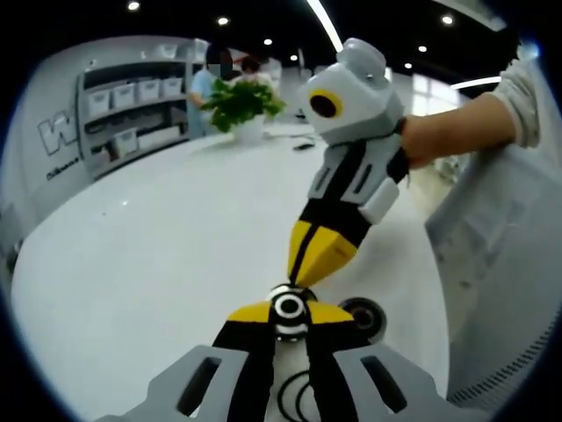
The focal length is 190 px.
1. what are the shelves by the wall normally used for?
storing things
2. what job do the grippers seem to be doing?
they seem to be handling a small round part together, maybe putting it together or taking it apart.
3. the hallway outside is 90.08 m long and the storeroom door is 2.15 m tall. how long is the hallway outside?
90.08 m
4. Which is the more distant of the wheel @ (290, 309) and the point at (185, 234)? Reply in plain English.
In terms of distance to the camera, between the wheel @ (290, 309) and the point at (185, 234) the larger belongs to the point at (185, 234).
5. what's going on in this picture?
two hand-held grippers with yellow and black tips are working on a small round black and silver part over a white table, with shelves, a plant and people in the background.
